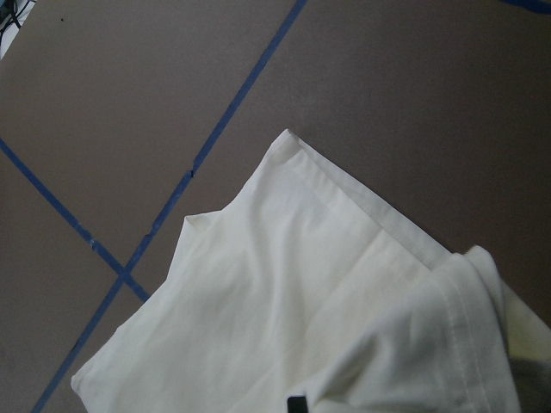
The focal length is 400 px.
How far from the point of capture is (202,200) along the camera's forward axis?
0.39 m

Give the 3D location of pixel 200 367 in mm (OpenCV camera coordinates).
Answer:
(-66, 140, 342)

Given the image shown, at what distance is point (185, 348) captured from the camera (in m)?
0.35

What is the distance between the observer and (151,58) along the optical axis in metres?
0.46

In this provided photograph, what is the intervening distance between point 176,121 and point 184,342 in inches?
8.79

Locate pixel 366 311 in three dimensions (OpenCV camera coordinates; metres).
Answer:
(0.068, 0.081, 0.303)

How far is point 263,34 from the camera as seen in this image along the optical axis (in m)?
0.40

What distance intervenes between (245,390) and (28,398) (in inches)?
10.61

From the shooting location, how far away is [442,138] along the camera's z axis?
310 millimetres

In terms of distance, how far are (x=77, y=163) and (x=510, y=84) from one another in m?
0.45

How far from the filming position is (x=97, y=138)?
46.7 cm

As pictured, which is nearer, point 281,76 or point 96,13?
point 281,76

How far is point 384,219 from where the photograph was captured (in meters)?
0.31

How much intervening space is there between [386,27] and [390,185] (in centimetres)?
14.2

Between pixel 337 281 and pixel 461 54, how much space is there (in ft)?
0.68

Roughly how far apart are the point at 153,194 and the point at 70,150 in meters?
0.15

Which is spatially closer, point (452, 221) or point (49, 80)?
point (452, 221)

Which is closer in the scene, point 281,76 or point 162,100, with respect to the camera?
point 281,76

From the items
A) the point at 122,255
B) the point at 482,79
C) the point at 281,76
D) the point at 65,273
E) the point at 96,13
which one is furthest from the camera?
the point at 96,13

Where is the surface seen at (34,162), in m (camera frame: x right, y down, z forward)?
(-0.308, -0.055, 0.505)

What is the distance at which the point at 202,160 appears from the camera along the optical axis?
15.63 inches

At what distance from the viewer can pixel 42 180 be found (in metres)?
0.49

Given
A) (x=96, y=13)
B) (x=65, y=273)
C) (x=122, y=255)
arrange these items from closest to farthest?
1. (x=122, y=255)
2. (x=65, y=273)
3. (x=96, y=13)
